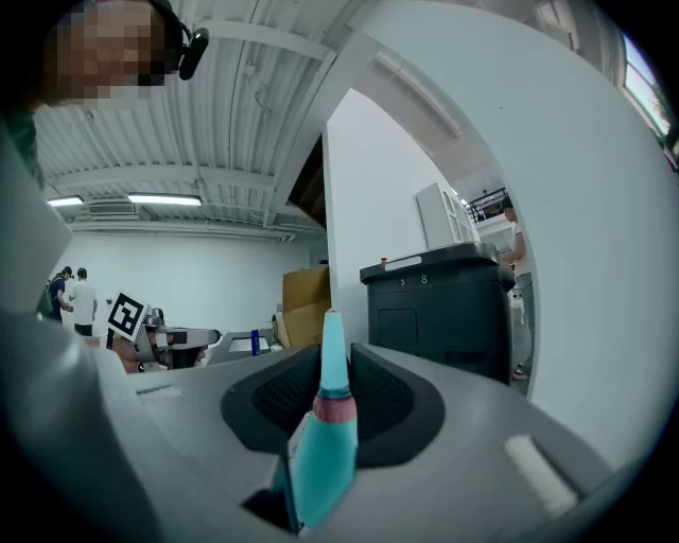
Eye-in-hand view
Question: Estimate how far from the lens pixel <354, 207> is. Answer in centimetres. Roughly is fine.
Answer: about 103 centimetres

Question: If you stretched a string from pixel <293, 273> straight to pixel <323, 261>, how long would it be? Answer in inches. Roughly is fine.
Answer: about 114 inches

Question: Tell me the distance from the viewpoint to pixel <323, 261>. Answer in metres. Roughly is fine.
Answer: about 3.72 metres

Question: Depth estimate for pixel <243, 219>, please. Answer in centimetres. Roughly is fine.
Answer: about 298 centimetres

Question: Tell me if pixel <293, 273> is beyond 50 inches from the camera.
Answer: no

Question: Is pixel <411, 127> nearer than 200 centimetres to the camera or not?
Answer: no

